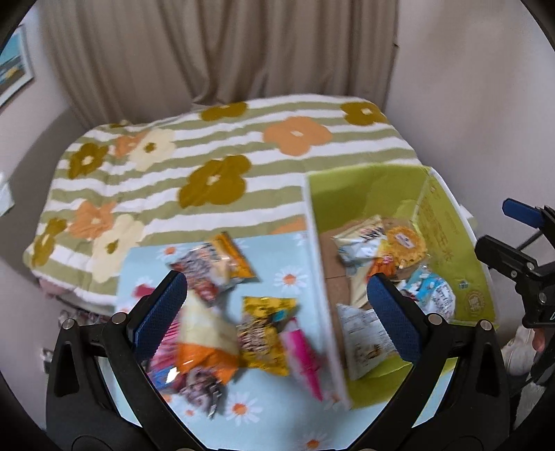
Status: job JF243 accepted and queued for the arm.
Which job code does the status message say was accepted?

The accepted job code is JF243.

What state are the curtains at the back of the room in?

Drawn shut

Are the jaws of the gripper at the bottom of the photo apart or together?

The gripper is open, with its jaws apart.

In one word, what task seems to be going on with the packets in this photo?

Sorting

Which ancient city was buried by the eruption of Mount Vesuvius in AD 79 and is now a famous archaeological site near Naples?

The city was Pompeii.

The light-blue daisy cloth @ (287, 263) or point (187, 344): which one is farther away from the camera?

The light-blue daisy cloth @ (287, 263).

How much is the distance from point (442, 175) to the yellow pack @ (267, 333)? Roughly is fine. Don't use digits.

One hundred one centimetres.

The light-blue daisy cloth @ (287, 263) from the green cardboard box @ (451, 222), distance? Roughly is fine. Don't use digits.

Thirty centimetres.

